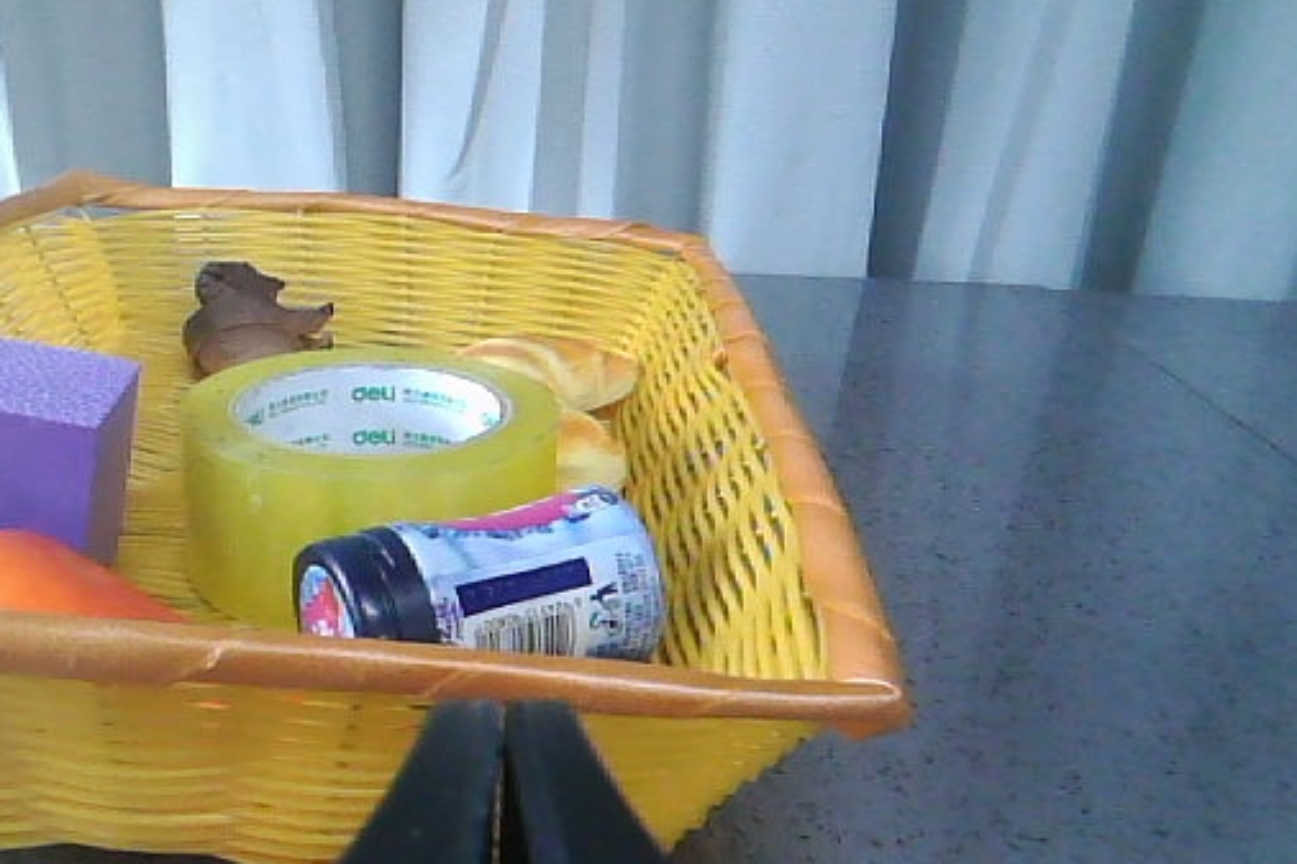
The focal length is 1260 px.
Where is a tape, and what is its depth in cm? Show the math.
Position in the image: (329, 478)
Edges: (186, 493), (555, 479)
Apparent size = √((555 − 186)² + (493 − 479)²) = 369 px
Real size ≈ 10.2 cm
Depth = focal length × real size ÷ apparent size = 1260 × 10.2 ÷ 369 = 34.8 cm
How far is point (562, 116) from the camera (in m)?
0.718
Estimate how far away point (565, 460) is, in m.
0.412
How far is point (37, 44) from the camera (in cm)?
72.4
